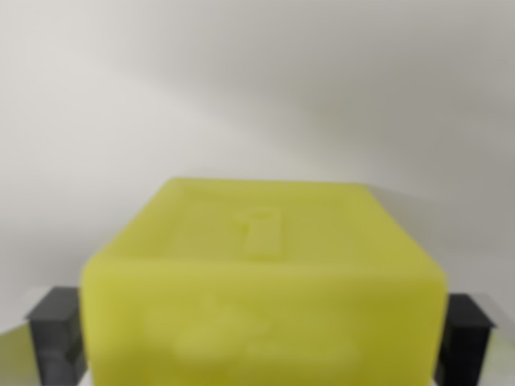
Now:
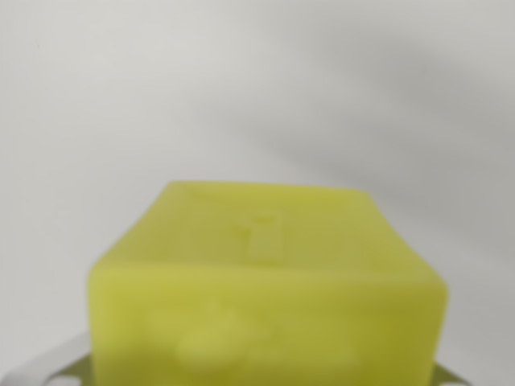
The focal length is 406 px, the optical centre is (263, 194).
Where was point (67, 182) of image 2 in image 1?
out of view
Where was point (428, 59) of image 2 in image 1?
out of view
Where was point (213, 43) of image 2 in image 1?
out of view
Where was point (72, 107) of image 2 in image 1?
out of view
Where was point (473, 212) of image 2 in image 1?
out of view
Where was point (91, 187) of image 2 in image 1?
out of view
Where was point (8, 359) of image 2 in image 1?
out of view
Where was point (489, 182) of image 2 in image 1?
out of view
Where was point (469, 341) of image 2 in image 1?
out of view
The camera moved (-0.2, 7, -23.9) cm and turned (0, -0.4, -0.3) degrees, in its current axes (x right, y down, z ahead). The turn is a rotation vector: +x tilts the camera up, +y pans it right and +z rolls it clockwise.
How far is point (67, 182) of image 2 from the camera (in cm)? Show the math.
Match in image 1: out of view, so can't triangulate
Depth by eye ≈ 36.9 cm
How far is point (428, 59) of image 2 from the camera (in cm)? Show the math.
Match in image 1: out of view, so can't triangulate
Depth by eye ≈ 33.4 cm
